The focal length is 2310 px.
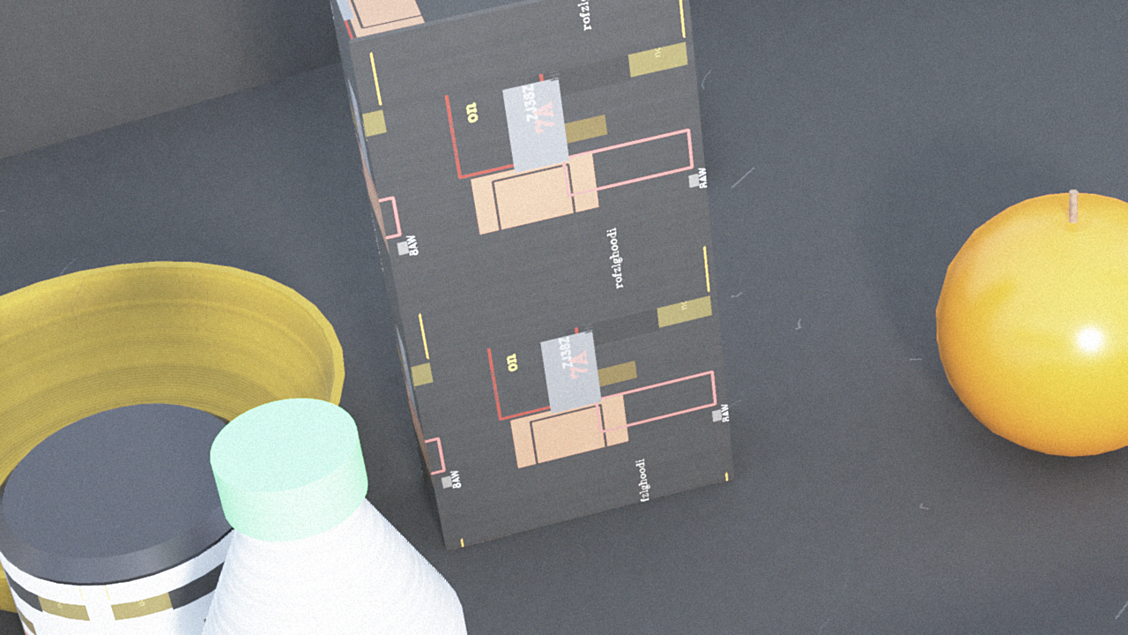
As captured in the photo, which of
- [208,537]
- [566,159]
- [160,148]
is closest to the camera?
[208,537]

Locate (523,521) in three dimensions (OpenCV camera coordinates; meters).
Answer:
(-0.012, 0.062, 0.706)

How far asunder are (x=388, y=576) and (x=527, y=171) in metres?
0.19

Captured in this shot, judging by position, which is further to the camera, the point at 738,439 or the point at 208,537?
the point at 738,439

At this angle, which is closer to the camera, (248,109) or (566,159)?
(566,159)

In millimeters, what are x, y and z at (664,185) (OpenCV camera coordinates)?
(29, -37, 652)

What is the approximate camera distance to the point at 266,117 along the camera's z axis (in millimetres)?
939

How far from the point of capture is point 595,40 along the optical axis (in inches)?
24.45

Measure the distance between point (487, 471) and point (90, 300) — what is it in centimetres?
16.4

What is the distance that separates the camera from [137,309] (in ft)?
2.53

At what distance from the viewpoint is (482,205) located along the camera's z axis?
2.103ft

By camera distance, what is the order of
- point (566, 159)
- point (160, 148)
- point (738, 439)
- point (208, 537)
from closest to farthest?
point (208, 537) < point (566, 159) < point (738, 439) < point (160, 148)

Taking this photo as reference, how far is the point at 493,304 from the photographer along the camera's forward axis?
66.0 cm

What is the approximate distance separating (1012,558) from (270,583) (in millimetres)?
281

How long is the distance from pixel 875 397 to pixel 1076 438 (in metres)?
0.08

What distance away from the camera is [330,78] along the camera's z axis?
95.9 cm

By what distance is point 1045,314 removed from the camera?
66.4 cm

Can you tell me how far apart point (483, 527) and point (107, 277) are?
0.16 m

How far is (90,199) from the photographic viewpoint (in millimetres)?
902

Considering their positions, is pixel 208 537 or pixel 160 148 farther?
pixel 160 148

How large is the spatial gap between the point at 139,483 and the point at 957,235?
0.36 metres

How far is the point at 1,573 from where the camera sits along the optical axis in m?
0.65

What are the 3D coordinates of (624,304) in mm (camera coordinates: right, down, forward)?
(18, -4, 671)
